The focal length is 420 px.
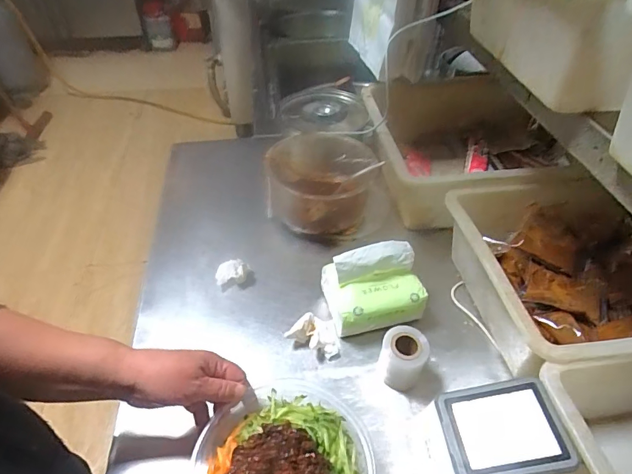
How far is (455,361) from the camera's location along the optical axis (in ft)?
1.757

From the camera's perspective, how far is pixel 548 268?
58.0cm

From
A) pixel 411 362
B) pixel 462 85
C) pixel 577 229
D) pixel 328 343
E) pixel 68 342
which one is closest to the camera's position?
pixel 68 342

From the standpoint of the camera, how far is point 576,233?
627 mm

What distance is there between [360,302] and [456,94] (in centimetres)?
49.8

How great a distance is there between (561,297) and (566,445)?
0.226 meters

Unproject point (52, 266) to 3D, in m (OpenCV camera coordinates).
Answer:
(-0.973, 0.109, 1.562)

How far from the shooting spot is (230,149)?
2.810 ft

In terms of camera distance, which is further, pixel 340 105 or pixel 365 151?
pixel 340 105

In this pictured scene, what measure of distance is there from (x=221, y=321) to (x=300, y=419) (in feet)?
0.673

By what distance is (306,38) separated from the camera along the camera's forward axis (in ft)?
4.749

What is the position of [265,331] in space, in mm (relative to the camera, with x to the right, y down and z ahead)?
(-68, 126, 562)

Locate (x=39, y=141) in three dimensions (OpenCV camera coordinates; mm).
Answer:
(-1446, -501, 2210)

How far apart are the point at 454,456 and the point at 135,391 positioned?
0.294 m

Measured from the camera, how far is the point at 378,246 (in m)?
0.529

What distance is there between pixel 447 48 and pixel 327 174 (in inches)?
17.98

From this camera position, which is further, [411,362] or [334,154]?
[334,154]

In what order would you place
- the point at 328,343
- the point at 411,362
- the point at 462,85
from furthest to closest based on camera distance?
the point at 462,85, the point at 328,343, the point at 411,362

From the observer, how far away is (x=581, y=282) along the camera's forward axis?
0.558 metres

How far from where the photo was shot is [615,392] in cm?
46.1

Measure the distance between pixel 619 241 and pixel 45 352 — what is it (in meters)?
0.694

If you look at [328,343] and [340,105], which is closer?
[328,343]

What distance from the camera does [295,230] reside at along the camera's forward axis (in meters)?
0.674
